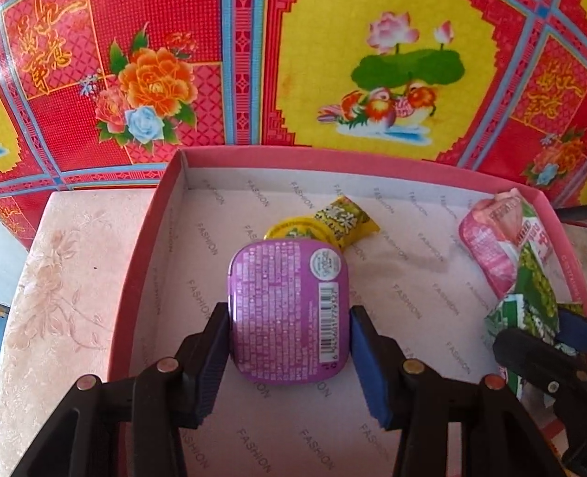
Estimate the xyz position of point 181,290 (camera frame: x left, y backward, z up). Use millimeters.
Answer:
(55, -130, -25)

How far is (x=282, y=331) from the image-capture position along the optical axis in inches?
4.01

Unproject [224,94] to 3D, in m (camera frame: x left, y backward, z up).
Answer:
(0.034, -0.125, 0.071)

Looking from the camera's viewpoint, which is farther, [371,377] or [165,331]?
[165,331]

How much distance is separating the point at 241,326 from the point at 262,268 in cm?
2.3

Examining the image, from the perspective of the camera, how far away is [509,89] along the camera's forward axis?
0.362ft

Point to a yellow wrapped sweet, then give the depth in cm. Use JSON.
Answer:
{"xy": [344, 218], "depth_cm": 14.3}

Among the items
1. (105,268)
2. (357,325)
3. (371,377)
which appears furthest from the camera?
(105,268)

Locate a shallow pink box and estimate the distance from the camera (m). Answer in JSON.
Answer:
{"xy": [147, 255], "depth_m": 0.116}

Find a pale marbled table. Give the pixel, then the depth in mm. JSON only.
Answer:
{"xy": [63, 274], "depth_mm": 126}

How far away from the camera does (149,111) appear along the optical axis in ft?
0.415

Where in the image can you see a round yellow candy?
(295, 231)

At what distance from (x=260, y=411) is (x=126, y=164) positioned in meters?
0.160

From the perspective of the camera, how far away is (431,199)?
0.592ft

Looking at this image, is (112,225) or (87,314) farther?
(112,225)

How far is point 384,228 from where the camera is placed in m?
0.165

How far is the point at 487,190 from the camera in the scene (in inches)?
6.82

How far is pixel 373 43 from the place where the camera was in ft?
0.336

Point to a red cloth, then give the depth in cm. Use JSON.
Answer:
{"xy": [226, 37], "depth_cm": 10.0}

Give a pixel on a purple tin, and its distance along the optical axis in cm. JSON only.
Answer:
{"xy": [288, 311], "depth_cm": 10.3}

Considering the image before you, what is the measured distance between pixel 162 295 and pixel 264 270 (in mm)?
60

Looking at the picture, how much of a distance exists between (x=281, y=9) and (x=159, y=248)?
0.123m

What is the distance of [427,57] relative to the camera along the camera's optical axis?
0.105 m
